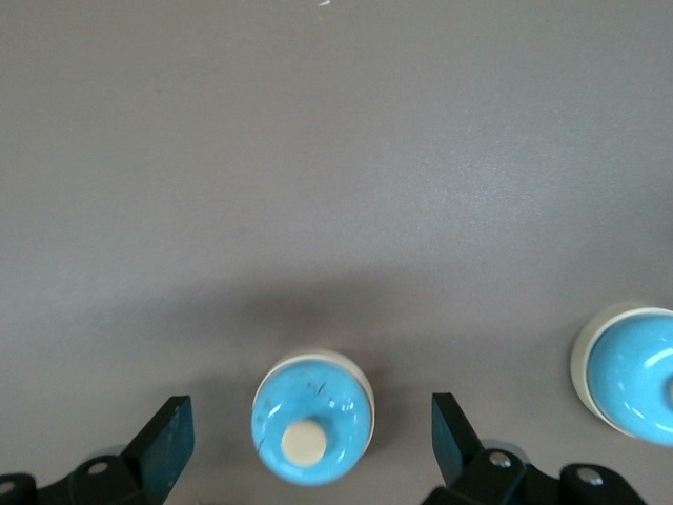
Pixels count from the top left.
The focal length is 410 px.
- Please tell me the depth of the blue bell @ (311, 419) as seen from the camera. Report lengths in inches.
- 7.0 in.
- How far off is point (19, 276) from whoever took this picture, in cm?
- 23.4 cm.
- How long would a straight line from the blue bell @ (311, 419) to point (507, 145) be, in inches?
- 6.5 in.
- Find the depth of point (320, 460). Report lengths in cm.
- 17.7 cm.
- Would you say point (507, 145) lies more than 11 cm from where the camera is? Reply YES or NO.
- YES.
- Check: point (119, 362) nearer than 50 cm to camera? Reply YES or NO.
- YES.
